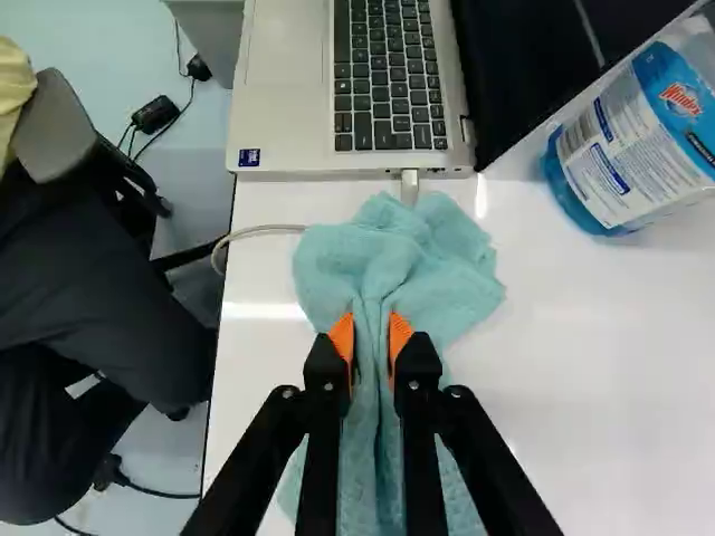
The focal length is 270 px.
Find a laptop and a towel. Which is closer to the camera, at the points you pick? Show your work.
Laptop: pixel (349, 86), depth ≈ 25.3 cm
Towel: pixel (420, 261), depth ≈ 19.4 cm
Compare the depths: 19.4 < 25.3
Closer: towel
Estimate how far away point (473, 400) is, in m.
0.118
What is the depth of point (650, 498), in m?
0.190
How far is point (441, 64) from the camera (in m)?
0.264
